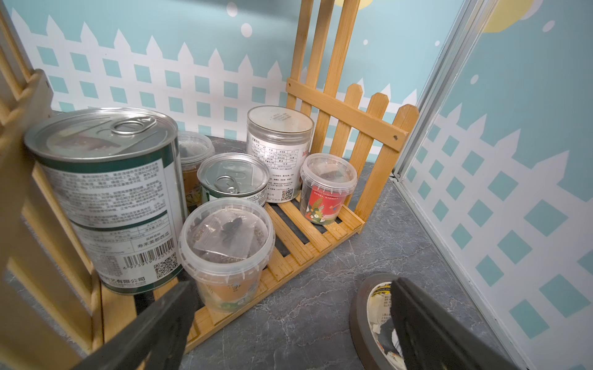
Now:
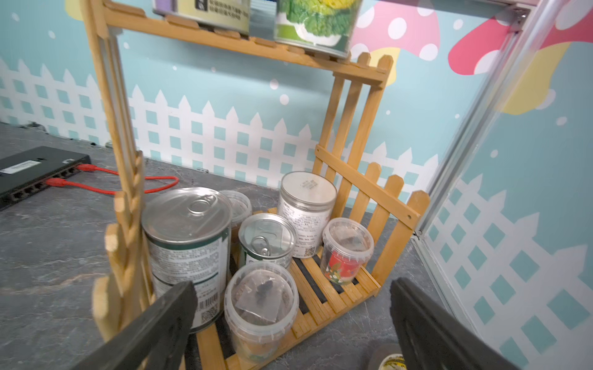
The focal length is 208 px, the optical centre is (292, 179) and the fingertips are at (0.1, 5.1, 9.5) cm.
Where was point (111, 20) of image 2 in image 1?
out of view
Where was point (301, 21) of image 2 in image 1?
out of view
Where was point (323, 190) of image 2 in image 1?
[298, 121]
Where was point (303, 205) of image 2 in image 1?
[276, 136]
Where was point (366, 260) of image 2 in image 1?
[349, 192]
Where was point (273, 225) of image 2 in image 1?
[242, 165]
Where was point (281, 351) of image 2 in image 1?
[260, 296]
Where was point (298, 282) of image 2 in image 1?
[276, 225]
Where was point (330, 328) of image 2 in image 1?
[314, 268]
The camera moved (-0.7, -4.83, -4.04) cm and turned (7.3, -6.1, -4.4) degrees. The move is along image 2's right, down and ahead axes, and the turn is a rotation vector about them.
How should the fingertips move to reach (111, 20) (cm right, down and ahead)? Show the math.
Same point in image 1: out of view, so can't triangulate
Estimated depth ≈ 12.7 cm
Right of the camera ≈ -11.1 cm
Down from the camera ≈ -9.1 cm
From the fingertips = (right, down, depth) − fingertips = (-11.1, -9.1, 12.7) − (0.1, 5.1, 9.5) = (-11.2, -14.2, 3.2) cm
Is that point where the fingertips would close? no
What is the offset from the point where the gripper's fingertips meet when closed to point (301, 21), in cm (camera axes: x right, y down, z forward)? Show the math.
Same point in image 1: out of view, so can't triangulate
Estimated depth ≈ 18.9 cm
Right of the camera ≈ 0.8 cm
Down from the camera ≈ -13.4 cm
From the fingertips = (right, down, depth) − fingertips = (0.8, -13.4, 18.9) − (0.1, 5.1, 9.5) = (0.7, -18.5, 9.4) cm
Is that point where the fingertips would close? no
